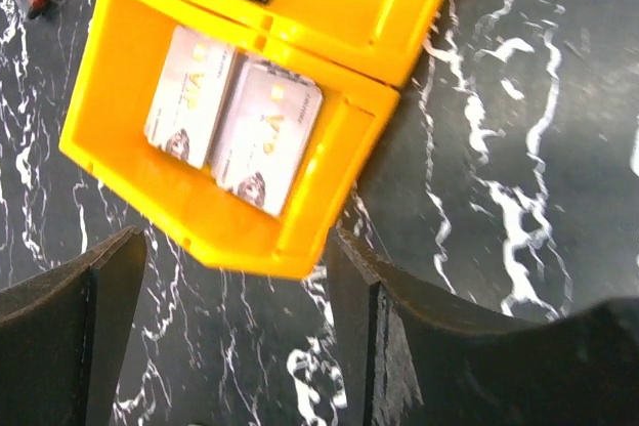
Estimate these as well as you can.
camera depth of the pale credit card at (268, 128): 29 cm.
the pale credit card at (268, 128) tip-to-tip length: 9 cm.
